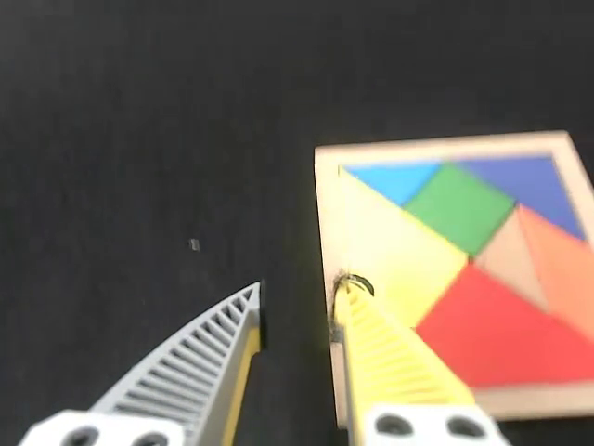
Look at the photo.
1. What depth does the camera see pixel (563, 260) at? (in centimetres) Return JSON.
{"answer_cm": 17.0}
2. Tell me the distance from the viewpoint to pixel (335, 171). (in centimetres) Return JSON.
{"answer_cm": 19.5}
3. How far does the camera sit from pixel (31, 219)? (in centimetres) Return JSON.
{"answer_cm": 19.6}
4. If I'm looking through this camera, how far away is pixel (45, 207)? (in centimetres) Return JSON.
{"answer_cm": 19.9}
5. Give me the direct distance from pixel (263, 48) to pixel (151, 252). (in centimetres) Return JSON.
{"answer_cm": 13.1}
